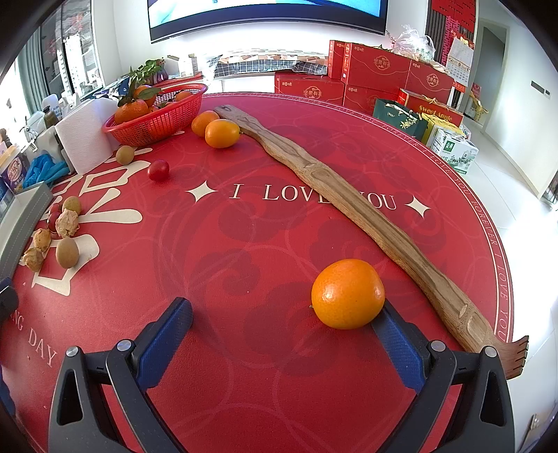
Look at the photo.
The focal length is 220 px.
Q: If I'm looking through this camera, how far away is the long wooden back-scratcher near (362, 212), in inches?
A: 5.8 in.
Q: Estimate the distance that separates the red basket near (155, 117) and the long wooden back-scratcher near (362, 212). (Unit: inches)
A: 9.8 in.
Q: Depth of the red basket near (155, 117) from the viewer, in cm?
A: 19.6 cm.
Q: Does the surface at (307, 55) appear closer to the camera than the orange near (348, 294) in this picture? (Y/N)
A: N.
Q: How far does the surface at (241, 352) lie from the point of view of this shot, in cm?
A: 9.9 cm.
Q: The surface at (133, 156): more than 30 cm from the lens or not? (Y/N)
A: N.
